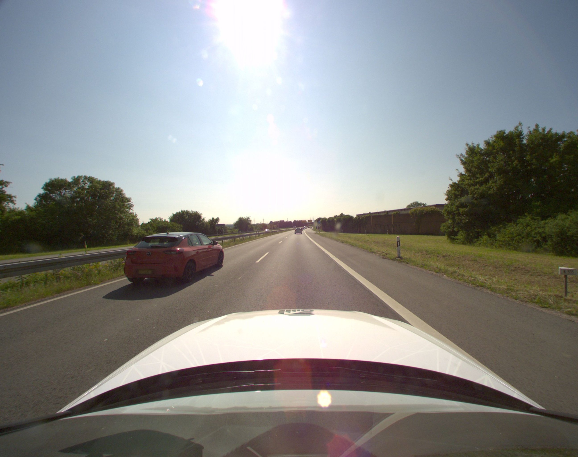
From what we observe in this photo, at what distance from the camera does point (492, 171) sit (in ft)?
71.9

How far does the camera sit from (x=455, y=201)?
24.3 metres

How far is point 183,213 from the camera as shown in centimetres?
6389

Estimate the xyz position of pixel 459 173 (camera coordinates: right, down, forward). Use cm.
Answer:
(2069, -660, 2690)

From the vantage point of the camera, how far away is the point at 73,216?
2920 centimetres

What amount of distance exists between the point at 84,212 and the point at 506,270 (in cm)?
3885

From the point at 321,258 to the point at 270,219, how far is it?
147 ft

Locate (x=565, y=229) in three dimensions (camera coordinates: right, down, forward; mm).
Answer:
(18345, 180, 14550)

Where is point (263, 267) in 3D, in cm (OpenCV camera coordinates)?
(-115, 153, 827)

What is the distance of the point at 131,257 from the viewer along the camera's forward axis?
4.17 m

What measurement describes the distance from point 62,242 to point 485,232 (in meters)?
47.7

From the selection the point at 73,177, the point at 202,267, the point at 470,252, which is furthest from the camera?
the point at 73,177

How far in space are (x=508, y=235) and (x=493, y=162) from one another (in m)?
9.71

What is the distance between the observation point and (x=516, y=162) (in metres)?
19.9

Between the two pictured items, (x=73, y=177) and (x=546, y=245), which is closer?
(x=546, y=245)

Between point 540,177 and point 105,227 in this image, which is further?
point 105,227

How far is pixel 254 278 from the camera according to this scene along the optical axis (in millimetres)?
6488

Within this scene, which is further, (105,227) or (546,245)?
(105,227)

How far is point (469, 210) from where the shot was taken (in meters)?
21.9

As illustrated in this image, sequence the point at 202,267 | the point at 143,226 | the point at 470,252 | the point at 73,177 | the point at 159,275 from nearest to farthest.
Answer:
the point at 159,275, the point at 202,267, the point at 470,252, the point at 73,177, the point at 143,226

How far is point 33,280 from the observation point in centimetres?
587

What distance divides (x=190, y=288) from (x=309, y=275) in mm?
3414

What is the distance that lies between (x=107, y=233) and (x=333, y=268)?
34112 millimetres
